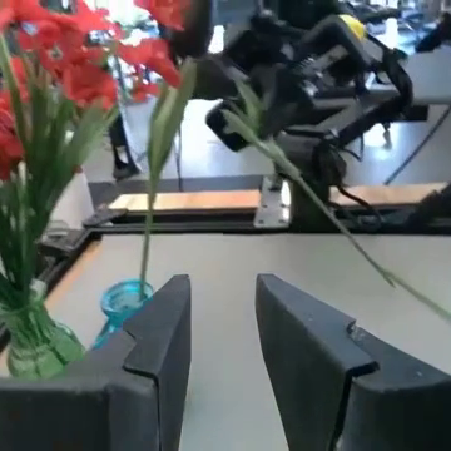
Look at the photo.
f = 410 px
Q: With only leftward moves allowed in the camera's view, which of the blue vase near (x=123, y=301) or the green vase near (x=45, y=348) should be moved to close the gap between them?
A: the blue vase
Q: If we keep only the pixel columns to the left of the green vase near (x=45, y=348)'s center, is the blue vase near (x=123, y=301)'s center kept?
A: no
